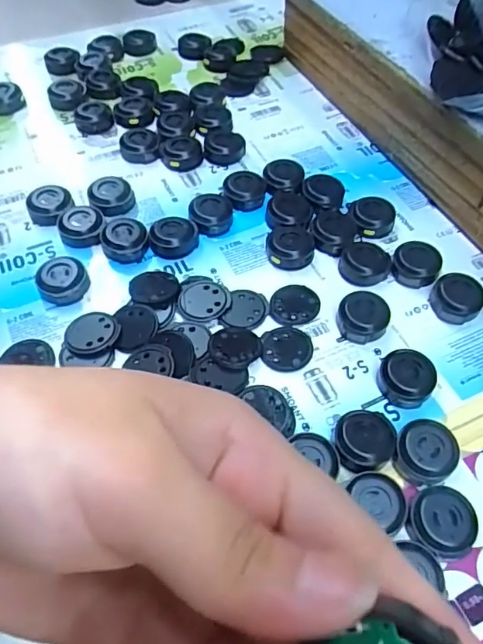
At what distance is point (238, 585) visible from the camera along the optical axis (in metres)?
0.09

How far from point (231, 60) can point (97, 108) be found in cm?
13.5

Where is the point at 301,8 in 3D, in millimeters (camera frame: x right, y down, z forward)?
(50, -263, 426)

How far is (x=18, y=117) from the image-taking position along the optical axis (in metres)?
0.43

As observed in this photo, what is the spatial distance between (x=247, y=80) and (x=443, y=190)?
0.685 feet

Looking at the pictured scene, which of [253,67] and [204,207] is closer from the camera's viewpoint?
[204,207]

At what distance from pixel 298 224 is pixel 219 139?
0.334 ft

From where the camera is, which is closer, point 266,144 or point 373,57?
point 373,57

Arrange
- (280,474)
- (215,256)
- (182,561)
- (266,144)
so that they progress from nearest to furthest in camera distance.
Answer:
1. (182,561)
2. (280,474)
3. (215,256)
4. (266,144)

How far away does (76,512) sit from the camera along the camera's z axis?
86mm

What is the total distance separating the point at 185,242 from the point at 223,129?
124 mm

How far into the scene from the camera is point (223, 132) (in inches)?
15.49

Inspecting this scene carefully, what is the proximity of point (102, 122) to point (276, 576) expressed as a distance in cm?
39.9

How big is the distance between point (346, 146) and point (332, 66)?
7.4 cm

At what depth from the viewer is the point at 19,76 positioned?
46.8 centimetres

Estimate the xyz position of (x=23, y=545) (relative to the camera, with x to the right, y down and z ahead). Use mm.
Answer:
(-38, 39, 90)

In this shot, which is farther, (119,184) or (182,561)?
(119,184)

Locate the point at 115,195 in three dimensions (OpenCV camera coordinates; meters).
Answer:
(-0.086, -0.087, 0.355)

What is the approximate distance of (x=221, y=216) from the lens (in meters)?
0.34

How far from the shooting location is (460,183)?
1.070 ft

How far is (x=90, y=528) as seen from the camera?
87 millimetres

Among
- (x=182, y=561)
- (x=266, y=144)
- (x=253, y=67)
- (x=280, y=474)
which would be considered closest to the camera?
(x=182, y=561)

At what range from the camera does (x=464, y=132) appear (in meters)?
0.30
